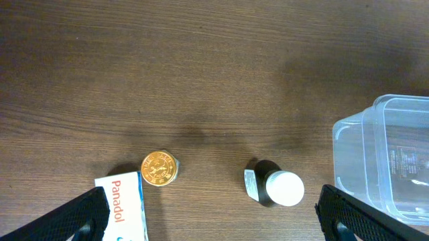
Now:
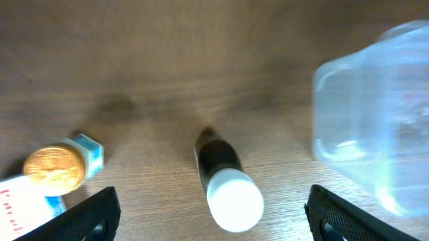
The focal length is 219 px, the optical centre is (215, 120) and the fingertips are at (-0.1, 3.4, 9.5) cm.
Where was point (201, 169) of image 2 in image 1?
[256, 179]
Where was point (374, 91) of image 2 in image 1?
[373, 142]
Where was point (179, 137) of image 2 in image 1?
[233, 163]
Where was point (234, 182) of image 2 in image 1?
[288, 174]
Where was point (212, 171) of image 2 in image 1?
[267, 175]
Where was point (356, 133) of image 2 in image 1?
[367, 175]
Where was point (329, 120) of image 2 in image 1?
[345, 162]
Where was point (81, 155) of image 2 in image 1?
[175, 161]
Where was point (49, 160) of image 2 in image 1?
[158, 160]
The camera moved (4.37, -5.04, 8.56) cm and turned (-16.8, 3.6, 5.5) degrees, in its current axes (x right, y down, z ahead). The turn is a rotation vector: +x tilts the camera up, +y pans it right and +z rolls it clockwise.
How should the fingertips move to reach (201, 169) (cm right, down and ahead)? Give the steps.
Match in image 1: (256, 179)
Lens distortion: small
With the camera's turn undone = (256, 179) rotated by (16.8, -3.6, -5.5) degrees = (243, 110)
Shift in y = 110 - 169 = -59 px
Pixels from centre = 110 - 120 = -10 px
Depth = (focal length * move down - pixels from centre * move ahead) / shift = (219 * (-5.04) - (-10) * 8.56) / (-59) = (-1103.76 - (-85.6)) / (-59) = -1018.16 / (-59) = 17.3 cm
Right of the camera = (x - centre x) * depth / focal length = (201 - 215) * 17.3 / 219 = -1.1 cm
Down from the camera = (y - centre y) * depth / focal length = (169 - 120) * 17.3 / 219 = 3.9 cm
From the fingertips = (right, down, depth) - fingertips = (-1.1, 3.9, 17.3) - (-0.1, 3.4, 9.5) = (-1.0, 0.5, 7.8) cm
Would the fingertips close on that exact spot? no
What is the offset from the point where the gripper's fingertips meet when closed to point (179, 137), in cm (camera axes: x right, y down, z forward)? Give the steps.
Match in image 1: (233, 163)
Lens distortion: small
With the camera's turn undone = (233, 163) rotated by (16.8, -3.6, -5.5) degrees = (220, 97)
Shift in x = 220 - 179 = 41 px
Pixels from centre = 220 - 215 = 5 px
Depth = (focal length * move right - pixels from centre * move ahead) / shift = (219 * 4.37 - 5 * 8.56) / 41 = (957.03 - 42.8) / 41 = 914.23 / 41 = 22.3 cm
Right of the camera = (x - centre x) * depth / focal length = (179 - 215) * 22.3 / 219 = -3.7 cm
Down from the camera = (y - centre y) * depth / focal length = (137 - 120) * 22.3 / 219 = 1.7 cm
From the fingertips = (right, down, depth) - fingertips = (-3.7, 1.7, 22.3) - (-0.1, 3.4, 9.5) = (-3.6, -1.7, 12.8) cm
Would the fingertips close on that exact spot? no
